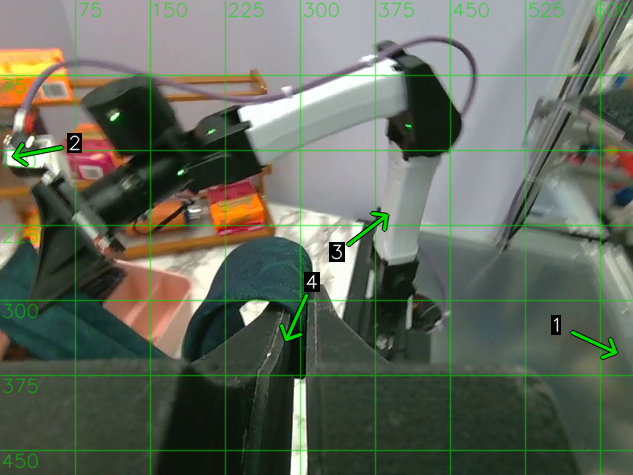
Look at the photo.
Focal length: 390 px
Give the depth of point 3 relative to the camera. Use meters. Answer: 0.570m.
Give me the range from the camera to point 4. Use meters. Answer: 0.092m.
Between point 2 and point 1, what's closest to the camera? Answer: Point 2.
